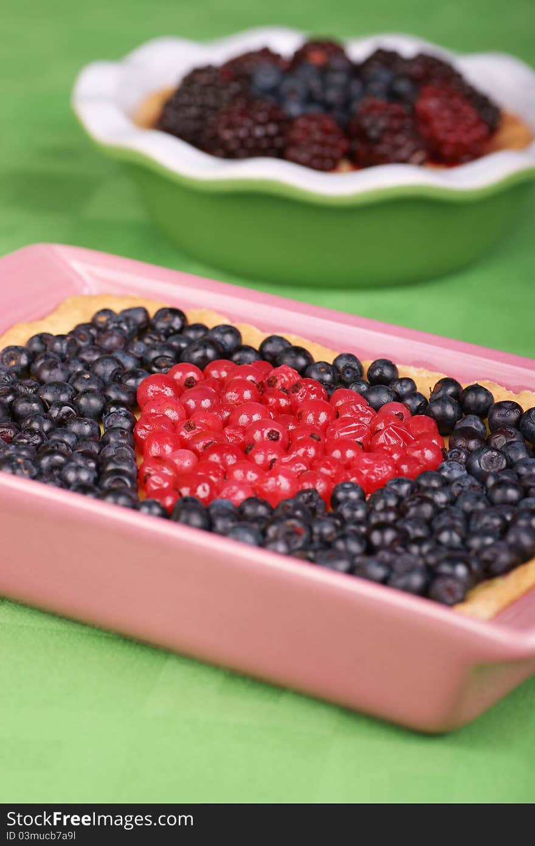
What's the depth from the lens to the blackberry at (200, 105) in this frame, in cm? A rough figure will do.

Its depth is about 54 cm.

